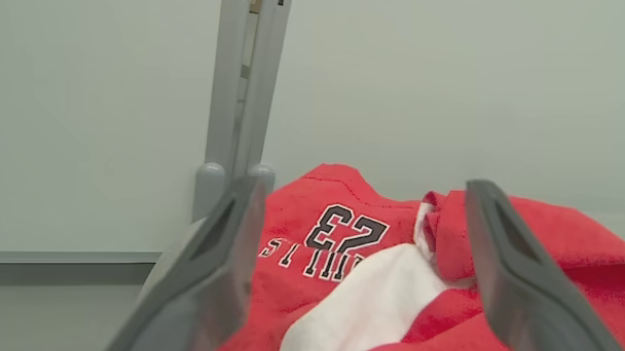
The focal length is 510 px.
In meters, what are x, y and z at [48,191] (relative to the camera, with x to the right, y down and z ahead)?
(-0.344, 0.020, 0.682)

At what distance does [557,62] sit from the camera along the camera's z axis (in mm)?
736

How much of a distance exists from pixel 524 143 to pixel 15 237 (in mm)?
770

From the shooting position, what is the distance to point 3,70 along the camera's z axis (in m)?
0.59

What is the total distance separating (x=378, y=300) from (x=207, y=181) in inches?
20.97

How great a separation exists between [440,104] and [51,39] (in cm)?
51.5

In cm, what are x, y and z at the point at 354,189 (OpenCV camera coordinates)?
(2.5, 0.8, 29.8)

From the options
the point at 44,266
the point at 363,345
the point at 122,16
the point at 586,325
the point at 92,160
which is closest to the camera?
the point at 586,325

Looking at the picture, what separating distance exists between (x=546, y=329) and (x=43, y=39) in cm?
63.8

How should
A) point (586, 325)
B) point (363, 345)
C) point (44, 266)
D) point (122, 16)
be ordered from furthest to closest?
1. point (44, 266)
2. point (122, 16)
3. point (363, 345)
4. point (586, 325)

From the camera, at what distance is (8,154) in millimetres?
645

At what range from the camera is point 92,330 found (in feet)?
2.34

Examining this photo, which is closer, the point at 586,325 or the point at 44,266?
the point at 586,325

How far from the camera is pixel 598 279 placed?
0.622 feet

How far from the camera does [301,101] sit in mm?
693

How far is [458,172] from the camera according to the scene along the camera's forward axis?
813 mm

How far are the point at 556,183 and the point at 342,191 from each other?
71.3 cm

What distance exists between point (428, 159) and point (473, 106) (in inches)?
4.25

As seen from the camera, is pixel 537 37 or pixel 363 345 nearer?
pixel 363 345

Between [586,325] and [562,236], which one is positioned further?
[562,236]

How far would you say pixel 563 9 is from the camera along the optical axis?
69.1 centimetres

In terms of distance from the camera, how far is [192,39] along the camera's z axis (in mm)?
617

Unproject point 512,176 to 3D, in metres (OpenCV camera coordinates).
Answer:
(0.340, 0.001, 0.837)
